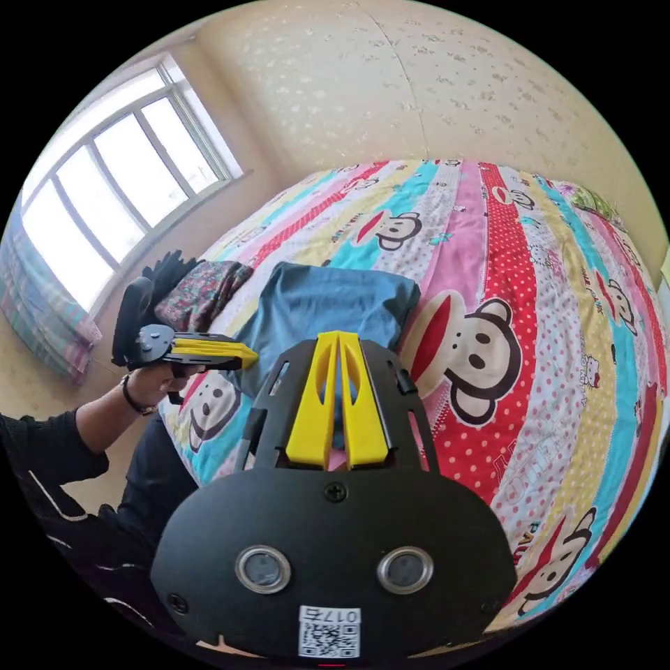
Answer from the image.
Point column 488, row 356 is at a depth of 21.6 cm.
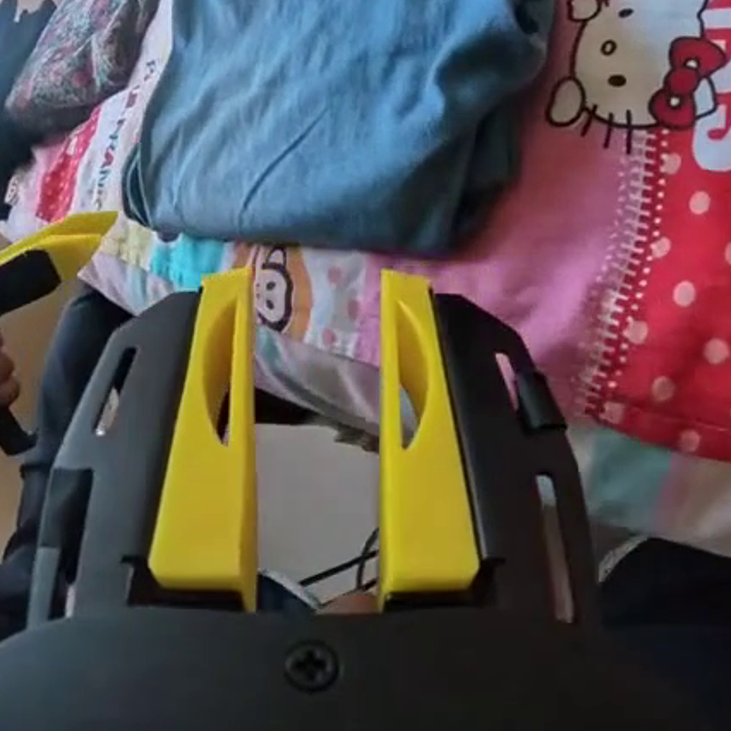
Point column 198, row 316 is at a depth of 9.5 cm.
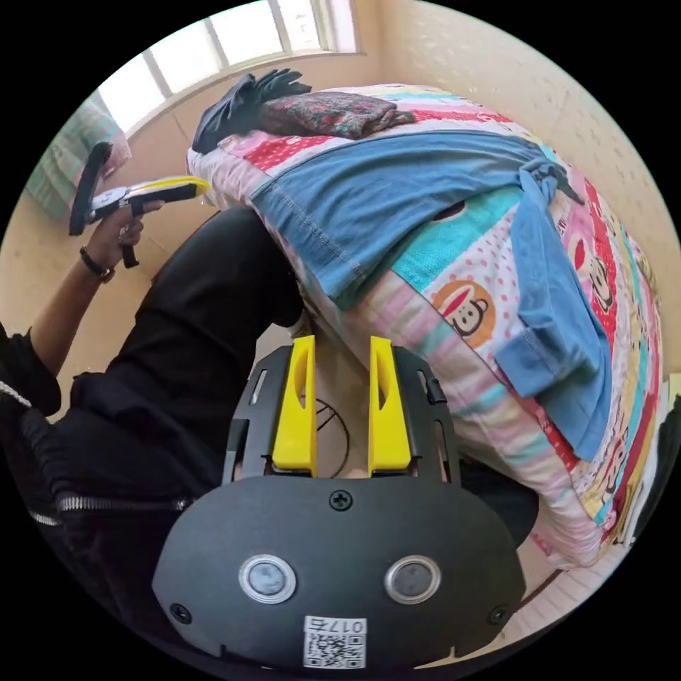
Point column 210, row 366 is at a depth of 20.7 cm.
